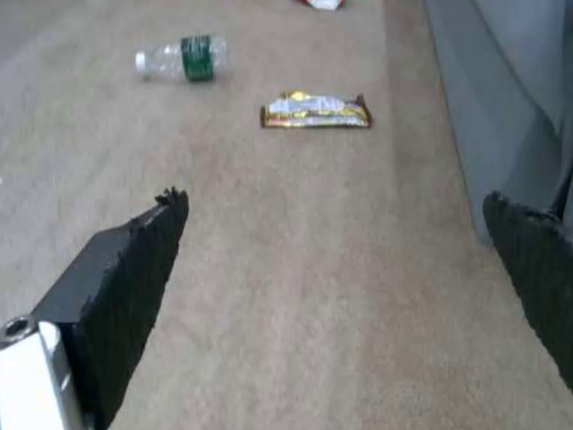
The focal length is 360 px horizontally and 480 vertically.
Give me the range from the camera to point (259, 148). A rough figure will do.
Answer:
63 cm.
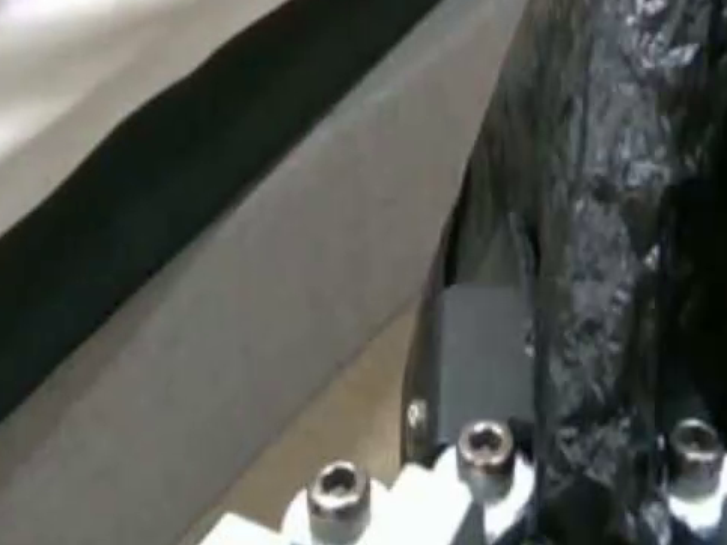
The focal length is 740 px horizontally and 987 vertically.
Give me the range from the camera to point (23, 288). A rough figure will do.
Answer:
39 cm.
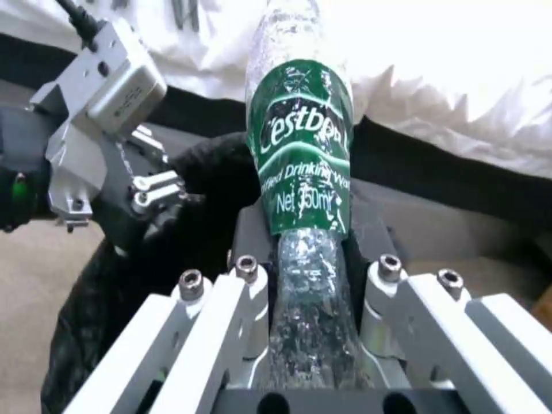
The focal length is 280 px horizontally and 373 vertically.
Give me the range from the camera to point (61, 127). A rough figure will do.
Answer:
17 cm.
